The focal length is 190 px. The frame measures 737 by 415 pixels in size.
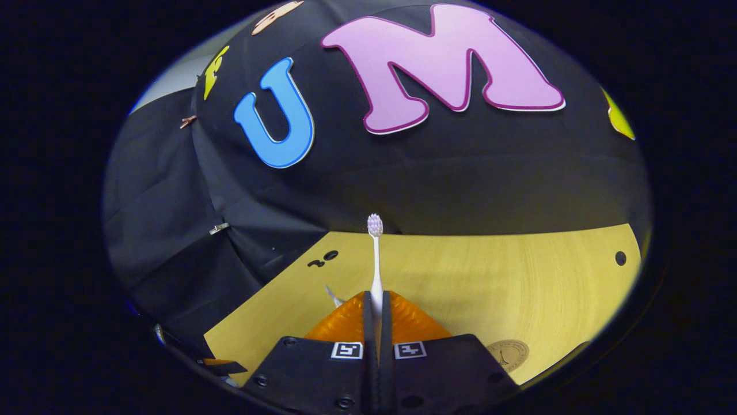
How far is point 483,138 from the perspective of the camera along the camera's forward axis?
0.796ft

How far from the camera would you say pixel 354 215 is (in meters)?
0.526

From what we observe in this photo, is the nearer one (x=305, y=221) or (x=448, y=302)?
(x=448, y=302)

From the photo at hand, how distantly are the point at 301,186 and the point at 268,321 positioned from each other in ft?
1.434

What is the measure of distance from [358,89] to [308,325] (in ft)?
1.771

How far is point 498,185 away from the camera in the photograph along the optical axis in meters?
0.287

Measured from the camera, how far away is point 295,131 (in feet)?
1.211

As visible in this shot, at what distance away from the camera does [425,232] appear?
0.460 m

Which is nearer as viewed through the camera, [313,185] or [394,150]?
[394,150]

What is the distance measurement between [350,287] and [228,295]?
0.844 metres

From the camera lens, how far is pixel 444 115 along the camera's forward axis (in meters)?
0.245

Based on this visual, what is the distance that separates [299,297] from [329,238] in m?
0.258

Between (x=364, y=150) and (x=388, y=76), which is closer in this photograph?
(x=388, y=76)

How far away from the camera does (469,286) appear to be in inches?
11.47

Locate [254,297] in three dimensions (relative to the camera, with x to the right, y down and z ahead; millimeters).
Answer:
(-344, 288, 419)

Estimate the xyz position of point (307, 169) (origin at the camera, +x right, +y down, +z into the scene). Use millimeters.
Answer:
(-164, -127, 453)

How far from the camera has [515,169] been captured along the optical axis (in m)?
0.247

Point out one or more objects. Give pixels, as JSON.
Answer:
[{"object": "toothbrush", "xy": [376, 261]}, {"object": "coaster", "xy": [506, 352]}]
